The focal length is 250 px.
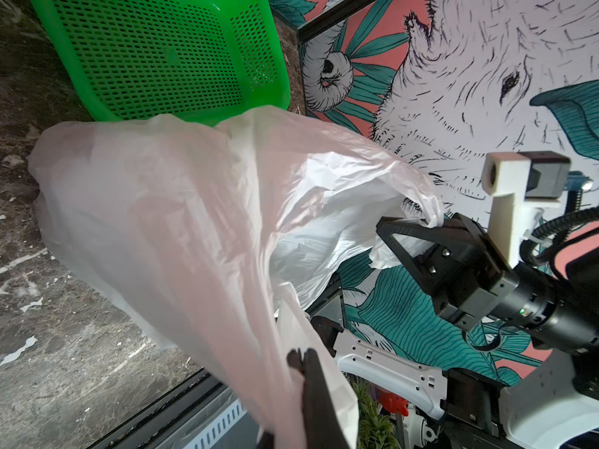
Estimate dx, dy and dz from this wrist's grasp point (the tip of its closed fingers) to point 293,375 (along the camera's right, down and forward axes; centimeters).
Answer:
(-0.1, -0.4, -1.7)

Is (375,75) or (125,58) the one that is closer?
(125,58)

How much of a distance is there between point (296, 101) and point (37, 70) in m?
0.54

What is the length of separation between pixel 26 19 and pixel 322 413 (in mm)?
475

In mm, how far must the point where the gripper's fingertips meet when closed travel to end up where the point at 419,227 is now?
192

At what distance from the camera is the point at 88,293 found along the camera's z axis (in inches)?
12.71

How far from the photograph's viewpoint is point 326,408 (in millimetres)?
67

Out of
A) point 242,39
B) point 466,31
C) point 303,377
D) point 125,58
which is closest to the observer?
point 303,377

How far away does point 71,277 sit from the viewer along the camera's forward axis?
31.0 centimetres

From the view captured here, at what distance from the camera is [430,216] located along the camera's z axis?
235 mm

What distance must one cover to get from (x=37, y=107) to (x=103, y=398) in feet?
1.14

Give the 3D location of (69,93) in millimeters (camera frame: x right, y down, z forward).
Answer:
(-294, -157, 315)

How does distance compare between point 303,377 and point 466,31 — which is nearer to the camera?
point 303,377

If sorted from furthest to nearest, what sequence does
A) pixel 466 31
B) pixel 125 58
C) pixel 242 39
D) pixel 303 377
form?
1. pixel 466 31
2. pixel 242 39
3. pixel 125 58
4. pixel 303 377

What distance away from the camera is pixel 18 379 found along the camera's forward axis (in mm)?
273

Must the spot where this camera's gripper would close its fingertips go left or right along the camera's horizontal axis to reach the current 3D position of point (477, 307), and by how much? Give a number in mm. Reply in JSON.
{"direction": "right", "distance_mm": 147}

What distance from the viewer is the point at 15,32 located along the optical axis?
27.6 cm

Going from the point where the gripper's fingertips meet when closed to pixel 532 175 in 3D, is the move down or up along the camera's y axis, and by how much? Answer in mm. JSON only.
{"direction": "up", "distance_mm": 83}

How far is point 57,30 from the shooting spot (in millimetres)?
244

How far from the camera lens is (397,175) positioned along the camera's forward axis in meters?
0.21

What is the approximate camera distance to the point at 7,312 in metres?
0.27

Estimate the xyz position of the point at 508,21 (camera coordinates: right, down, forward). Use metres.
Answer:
(0.441, -0.401, 0.523)

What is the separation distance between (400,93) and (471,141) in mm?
212

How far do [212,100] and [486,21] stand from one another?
61.2 cm

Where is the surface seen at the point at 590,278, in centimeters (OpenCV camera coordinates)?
(23.9, 4.1, 21.0)

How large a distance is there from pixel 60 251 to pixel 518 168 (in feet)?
1.47
